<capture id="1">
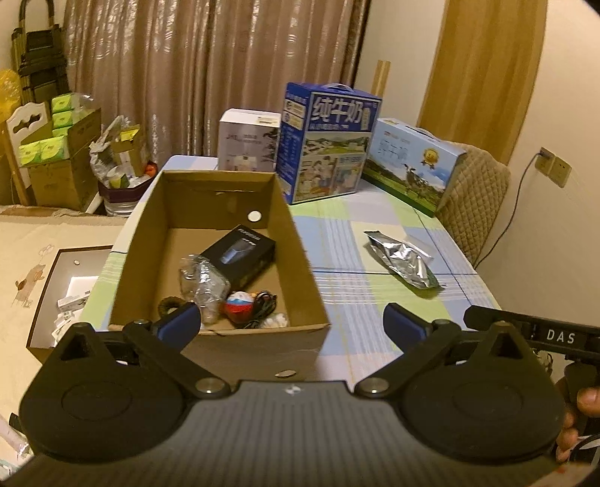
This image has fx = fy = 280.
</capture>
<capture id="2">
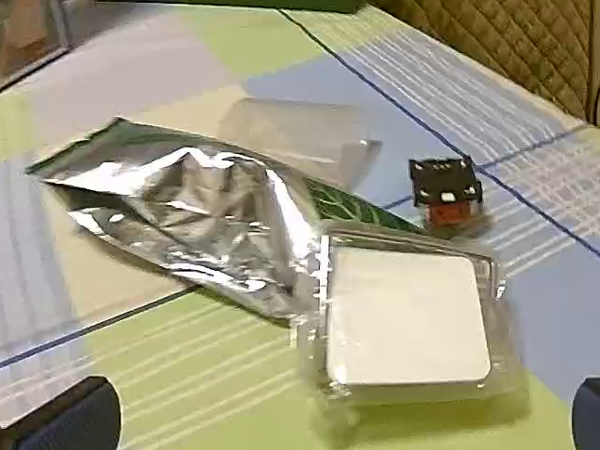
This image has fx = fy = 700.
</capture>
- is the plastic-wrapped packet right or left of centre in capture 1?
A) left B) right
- A
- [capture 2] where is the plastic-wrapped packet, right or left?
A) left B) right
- B
